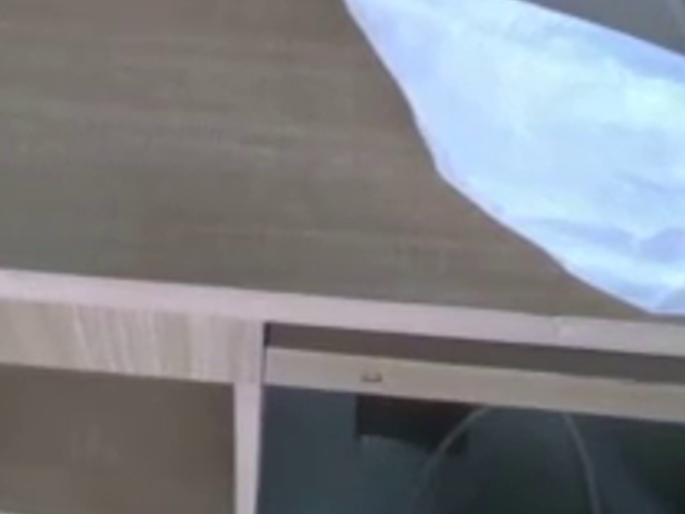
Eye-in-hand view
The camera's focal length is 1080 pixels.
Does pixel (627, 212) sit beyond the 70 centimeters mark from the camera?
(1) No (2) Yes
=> 1
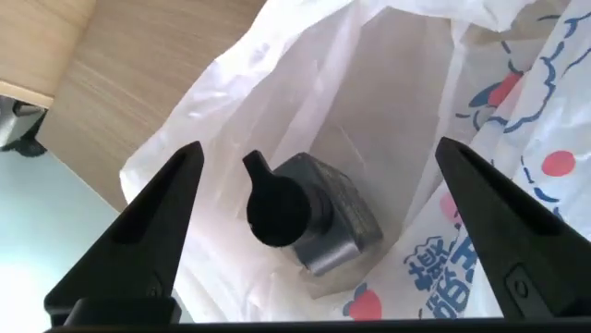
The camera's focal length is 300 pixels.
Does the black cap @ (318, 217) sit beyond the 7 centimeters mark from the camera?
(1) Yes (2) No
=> 1
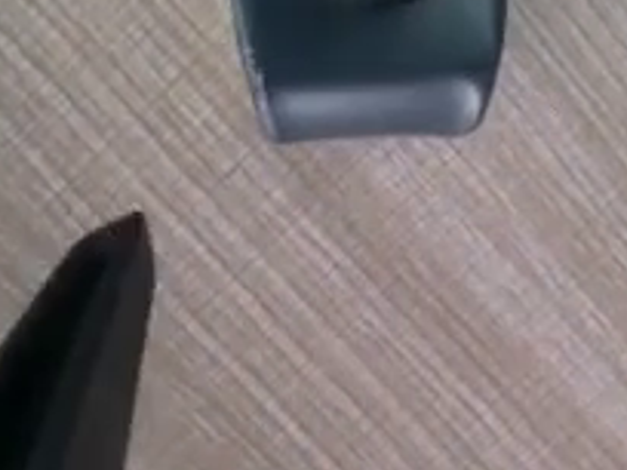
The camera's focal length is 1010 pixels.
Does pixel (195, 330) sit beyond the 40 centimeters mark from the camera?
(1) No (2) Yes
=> 1
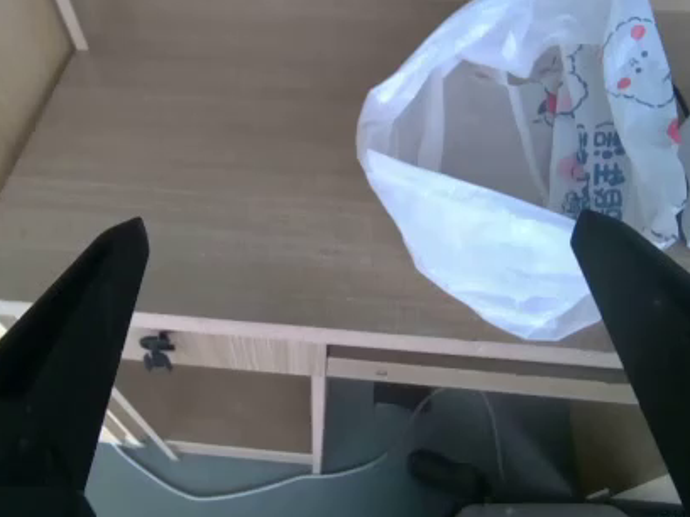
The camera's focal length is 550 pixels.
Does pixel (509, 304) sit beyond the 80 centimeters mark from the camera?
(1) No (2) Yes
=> 1
